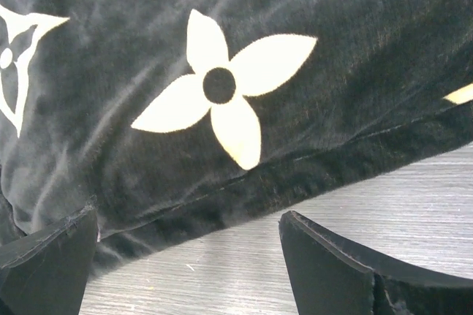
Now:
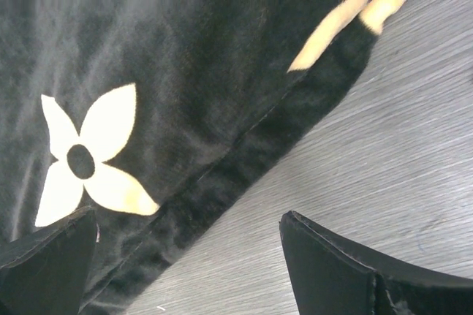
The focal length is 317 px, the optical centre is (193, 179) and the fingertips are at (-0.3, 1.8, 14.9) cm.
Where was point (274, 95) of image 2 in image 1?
[413, 114]
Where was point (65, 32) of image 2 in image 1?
out of view
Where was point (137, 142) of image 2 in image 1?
[285, 94]
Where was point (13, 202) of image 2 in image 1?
[111, 94]
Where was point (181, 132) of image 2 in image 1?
[333, 103]
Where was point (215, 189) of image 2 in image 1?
[307, 175]
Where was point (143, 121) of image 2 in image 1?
[304, 77]
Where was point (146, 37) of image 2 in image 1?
[352, 3]
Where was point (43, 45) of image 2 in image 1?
out of view
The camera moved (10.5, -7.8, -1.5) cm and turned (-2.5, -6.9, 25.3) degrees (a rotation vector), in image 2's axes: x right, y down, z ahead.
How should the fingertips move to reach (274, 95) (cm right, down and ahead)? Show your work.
In image 1: (413, 114)
Lens distortion: small
Corrected for the turn = (413, 114) rotated by (2.5, 6.9, -25.3) degrees = (419, -14)
Disparity in x = 419 - 274 = 145 px
Pixels from centre = 419 - 193 = 226 px
Depth = (focal length * move right - pixels from centre * move ahead) / disparity = (317 * 10.5 - 226 * (-1.5)) / 145 = (3328.5 - (-339)) / 145 = 3667.5 / 145 = 25.3 cm
Right of the camera = (x - centre x) * depth / focal length = (274 - 193) * 25.3 / 317 = 6.5 cm
Down from the camera = (y - centre y) * depth / focal length = (95 - 179) * 25.3 / 317 = -6.7 cm
From the fingertips = (right, down, depth) - fingertips = (6.5, -6.7, 25.3) - (-0.3, 1.8, 14.9) = (6.8, -8.5, 10.4) cm
Between the fingers? no
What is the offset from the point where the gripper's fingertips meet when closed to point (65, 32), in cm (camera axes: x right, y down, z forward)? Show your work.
In image 1: out of view, so can't triangulate
Estimated depth ~ 26.7 cm
Right of the camera ~ -10.9 cm
Down from the camera ~ -12.5 cm
From the fingertips = (right, down, depth) - fingertips = (-10.9, -12.5, 26.7) - (-0.3, 1.8, 14.9) = (-10.6, -14.3, 11.8) cm
Between the fingers? no
